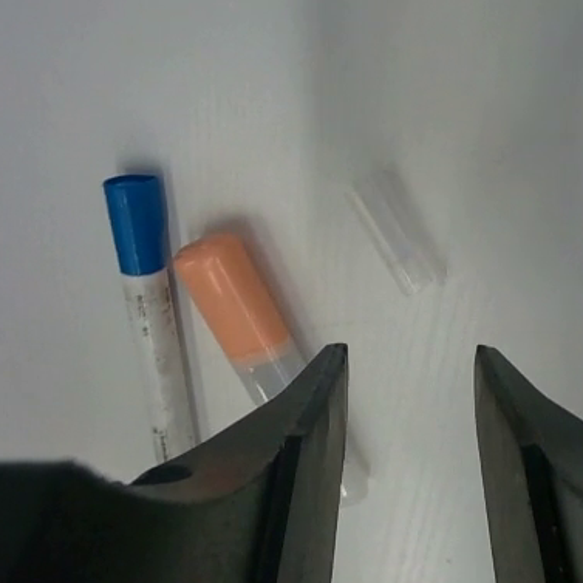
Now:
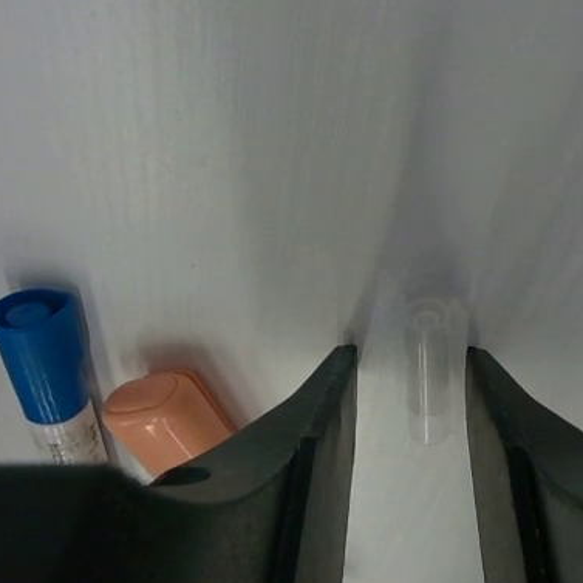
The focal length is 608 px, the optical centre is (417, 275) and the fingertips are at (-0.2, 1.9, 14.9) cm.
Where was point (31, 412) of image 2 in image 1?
[124, 264]
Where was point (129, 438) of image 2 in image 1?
[190, 280]
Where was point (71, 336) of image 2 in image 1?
[156, 208]
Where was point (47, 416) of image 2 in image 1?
[135, 269]
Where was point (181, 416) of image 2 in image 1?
[229, 257]
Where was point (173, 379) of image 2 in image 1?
[224, 233]
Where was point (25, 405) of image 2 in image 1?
[120, 259]
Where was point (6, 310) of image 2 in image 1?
[115, 183]
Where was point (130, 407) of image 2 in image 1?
[193, 250]
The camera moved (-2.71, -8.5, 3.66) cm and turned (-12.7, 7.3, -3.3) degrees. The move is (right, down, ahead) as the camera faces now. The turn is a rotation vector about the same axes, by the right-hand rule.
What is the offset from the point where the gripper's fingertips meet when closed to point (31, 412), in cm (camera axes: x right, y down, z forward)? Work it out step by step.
Same point in image 1: (124, 264)
Lens distortion: small
With the camera's turn undone = (124, 264) rotated by (12.7, -7.3, 3.3) degrees = (15, 99)
Shift in y = 99 − 412 = -313 px
Pixels from centre = 99 − 275 = -176 px
Depth = (focal length × move down − pixels from centre × move ahead) / shift = (608 × (-8.5) − (-176) × 3.66) / (-313) = (-5168 − (-644.16)) / (-313) = -4523.84 / (-313) = 14.5 cm
Right of the camera = (x − centre x) × depth / focal length = (31 − 417) × 14.5 / 608 = -9.2 cm
Down from the camera = (y − centre y) × depth / focal length = (412 − 275) × 14.5 / 608 = 3.3 cm
From the fingertips = (right, down, depth) − fingertips = (-9.2, 3.3, 14.5) − (-0.2, 1.9, 14.9) = (-9.0, 1.4, -0.4) cm
Is that point where the fingertips would close? no
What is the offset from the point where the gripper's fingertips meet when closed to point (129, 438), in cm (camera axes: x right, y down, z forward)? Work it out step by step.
Same point in image 1: (190, 280)
Lens distortion: small
With the camera's turn undone = (190, 280) rotated by (12.7, -7.3, 3.3) degrees = (93, 122)
Shift in y = 122 − 438 = -316 px
Pixels from centre = 122 − 275 = -153 px
Depth = (focal length × move down − pixels from centre × move ahead) / shift = (608 × (-8.5) − (-153) × 3.66) / (-316) = (-5168 − (-559.98)) / (-316) = -4608.02 / (-316) = 14.6 cm
Right of the camera = (x − centre x) × depth / focal length = (129 − 417) × 14.6 / 608 = -6.9 cm
Down from the camera = (y − centre y) × depth / focal length = (438 − 275) × 14.6 / 608 = 3.9 cm
From the fingertips = (right, down, depth) − fingertips = (-6.9, 3.9, 14.6) − (-0.2, 1.9, 14.9) = (-6.7, 2.0, -0.3) cm
Is that point where the fingertips would close? no
